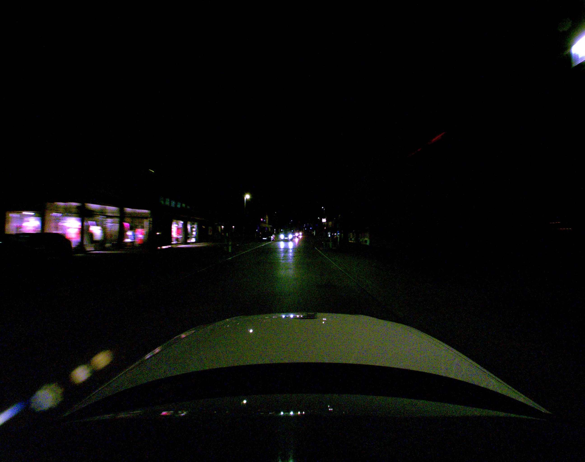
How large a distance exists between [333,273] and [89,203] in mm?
16631

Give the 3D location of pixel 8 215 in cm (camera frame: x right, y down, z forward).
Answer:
(-1900, -89, 1445)

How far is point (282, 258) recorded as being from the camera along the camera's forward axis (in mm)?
12624

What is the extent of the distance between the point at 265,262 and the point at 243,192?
36.0m

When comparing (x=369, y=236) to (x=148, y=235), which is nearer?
(x=148, y=235)

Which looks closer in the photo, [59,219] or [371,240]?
[59,219]

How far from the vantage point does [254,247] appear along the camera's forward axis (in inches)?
803

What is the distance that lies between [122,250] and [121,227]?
5.78 ft

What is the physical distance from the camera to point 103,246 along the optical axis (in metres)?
15.7

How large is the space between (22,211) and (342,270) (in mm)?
20840

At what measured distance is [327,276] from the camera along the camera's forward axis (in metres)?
7.56

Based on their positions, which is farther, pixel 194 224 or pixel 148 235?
pixel 194 224

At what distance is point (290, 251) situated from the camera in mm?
16775

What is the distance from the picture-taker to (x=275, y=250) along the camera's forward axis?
18.5m

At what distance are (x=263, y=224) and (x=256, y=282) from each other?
42467mm

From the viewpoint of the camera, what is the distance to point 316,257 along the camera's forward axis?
43.7 ft

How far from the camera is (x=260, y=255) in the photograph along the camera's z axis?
47.2ft

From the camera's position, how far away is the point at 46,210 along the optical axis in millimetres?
14207

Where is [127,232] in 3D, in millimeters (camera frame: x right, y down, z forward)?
(-13238, 173, 17107)

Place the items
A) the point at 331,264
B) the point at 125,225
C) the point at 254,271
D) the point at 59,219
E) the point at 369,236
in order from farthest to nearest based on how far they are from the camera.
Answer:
the point at 369,236 > the point at 125,225 > the point at 59,219 > the point at 331,264 > the point at 254,271

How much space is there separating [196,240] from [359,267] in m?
21.0

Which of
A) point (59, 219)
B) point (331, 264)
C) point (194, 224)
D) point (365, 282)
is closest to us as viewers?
point (365, 282)

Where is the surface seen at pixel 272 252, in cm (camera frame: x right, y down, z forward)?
(-173, 167, 1594)
